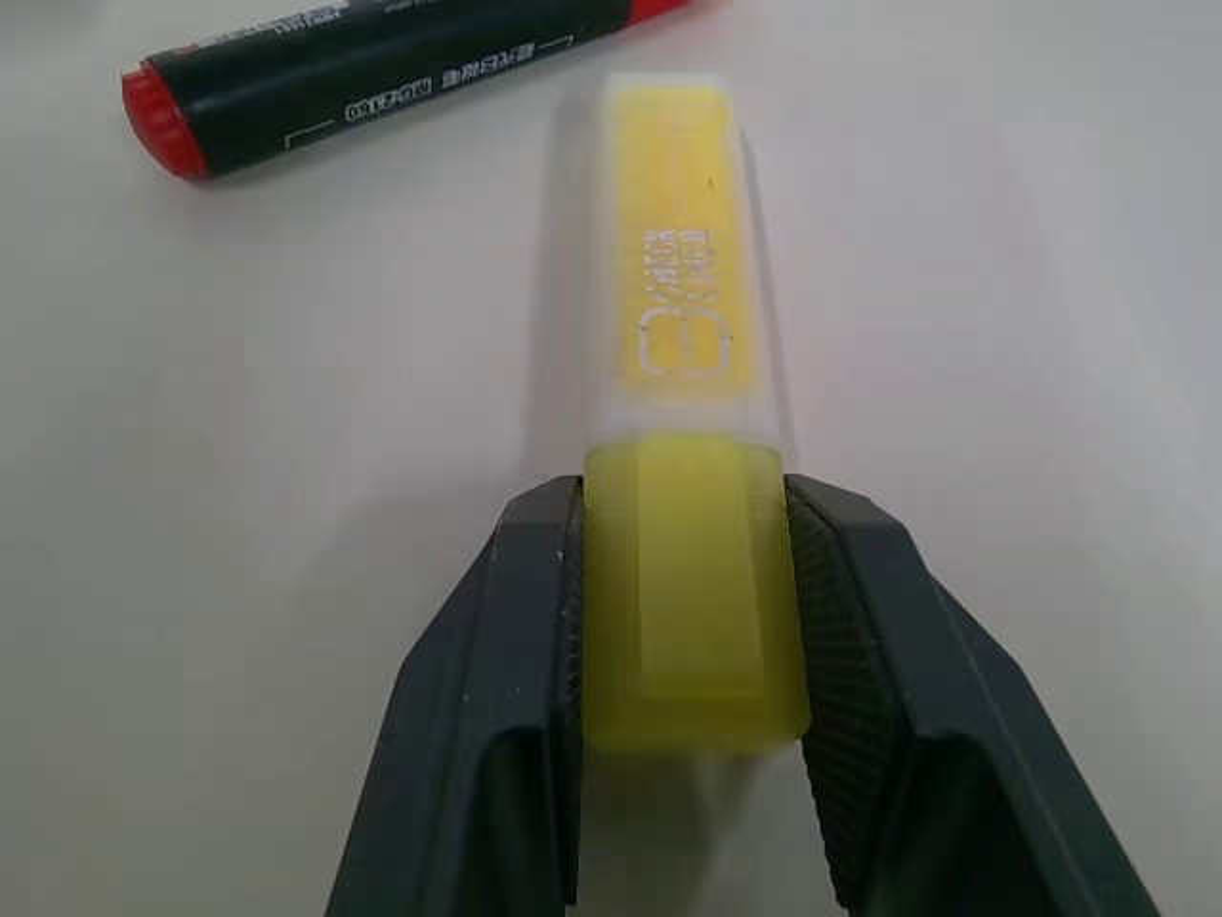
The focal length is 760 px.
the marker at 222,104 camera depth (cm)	11.4
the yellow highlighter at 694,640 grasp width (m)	0.023
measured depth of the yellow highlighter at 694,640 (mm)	76
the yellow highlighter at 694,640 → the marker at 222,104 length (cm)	10.6
